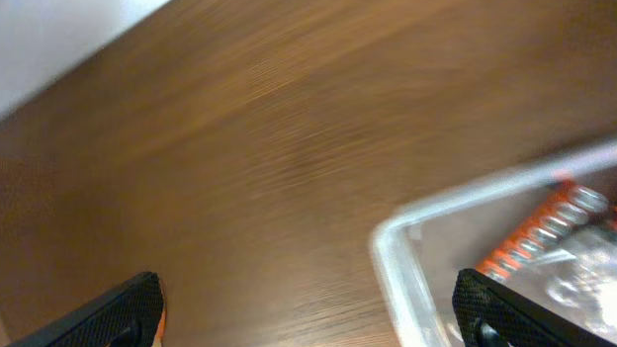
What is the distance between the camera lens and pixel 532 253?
0.28 metres

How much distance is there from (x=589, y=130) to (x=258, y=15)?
1.066 feet

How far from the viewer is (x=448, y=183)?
0.30m

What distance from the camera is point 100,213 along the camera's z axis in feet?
1.43

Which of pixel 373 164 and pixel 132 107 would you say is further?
pixel 132 107

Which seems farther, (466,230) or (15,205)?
(15,205)

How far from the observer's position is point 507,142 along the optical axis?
0.28 m

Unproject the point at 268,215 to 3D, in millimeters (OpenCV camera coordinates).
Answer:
(-45, 46, 359)

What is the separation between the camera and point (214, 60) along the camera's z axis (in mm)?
360

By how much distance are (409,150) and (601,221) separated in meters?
0.17

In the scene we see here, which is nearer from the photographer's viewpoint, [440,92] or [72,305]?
[440,92]

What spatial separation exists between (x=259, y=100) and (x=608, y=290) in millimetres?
364

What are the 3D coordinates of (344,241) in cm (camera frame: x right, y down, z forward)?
(3.8, 7.1, 33.6)

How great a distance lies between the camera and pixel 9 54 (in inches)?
14.15

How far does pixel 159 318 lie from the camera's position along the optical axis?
0.10 m

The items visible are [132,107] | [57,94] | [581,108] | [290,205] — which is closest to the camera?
[581,108]

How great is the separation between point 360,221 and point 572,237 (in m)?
0.18

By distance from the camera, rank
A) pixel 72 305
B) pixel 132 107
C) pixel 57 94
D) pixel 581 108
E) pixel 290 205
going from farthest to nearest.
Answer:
pixel 72 305 → pixel 57 94 → pixel 132 107 → pixel 290 205 → pixel 581 108

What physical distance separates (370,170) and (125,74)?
0.32 metres

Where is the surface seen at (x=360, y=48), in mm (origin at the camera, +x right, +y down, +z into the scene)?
(51, -121, 311)

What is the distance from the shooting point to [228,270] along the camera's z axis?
0.38 metres

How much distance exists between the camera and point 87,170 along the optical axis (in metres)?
0.43

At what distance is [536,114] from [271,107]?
0.813 ft
